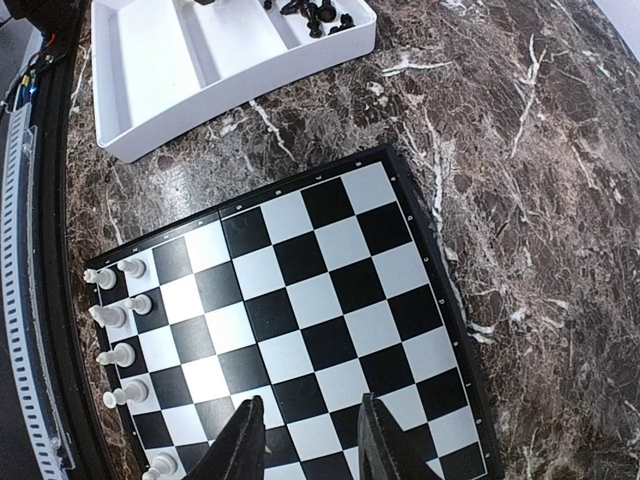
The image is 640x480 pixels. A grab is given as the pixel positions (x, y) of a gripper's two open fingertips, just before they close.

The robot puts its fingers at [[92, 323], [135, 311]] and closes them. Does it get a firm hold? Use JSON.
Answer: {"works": true}

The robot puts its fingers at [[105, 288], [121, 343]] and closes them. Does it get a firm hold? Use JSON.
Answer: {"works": false, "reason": "blocked"}

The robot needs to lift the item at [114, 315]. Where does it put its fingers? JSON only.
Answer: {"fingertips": [[94, 326], [133, 303]]}

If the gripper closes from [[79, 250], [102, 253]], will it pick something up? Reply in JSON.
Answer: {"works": false, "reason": "misses"}

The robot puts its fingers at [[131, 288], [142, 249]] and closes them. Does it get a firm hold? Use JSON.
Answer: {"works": true}

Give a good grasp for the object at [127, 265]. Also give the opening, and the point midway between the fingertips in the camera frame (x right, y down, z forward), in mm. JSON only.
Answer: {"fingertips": [[130, 286], [136, 248]], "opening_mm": 31, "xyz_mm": [-142, 21, 250]}

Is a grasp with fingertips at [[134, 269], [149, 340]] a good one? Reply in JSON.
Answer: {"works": false, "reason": "blocked"}

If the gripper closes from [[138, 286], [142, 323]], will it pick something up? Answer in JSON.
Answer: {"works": true}

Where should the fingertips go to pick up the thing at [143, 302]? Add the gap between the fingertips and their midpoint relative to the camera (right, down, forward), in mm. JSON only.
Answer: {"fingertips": [[141, 282], [144, 325]], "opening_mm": 34, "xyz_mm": [-130, 49, 242]}

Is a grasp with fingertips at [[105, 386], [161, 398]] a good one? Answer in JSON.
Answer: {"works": true}

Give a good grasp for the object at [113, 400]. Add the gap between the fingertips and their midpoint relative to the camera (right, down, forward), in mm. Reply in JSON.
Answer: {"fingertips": [[115, 381], [149, 403]], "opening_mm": 35, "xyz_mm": [-140, 119, 226]}

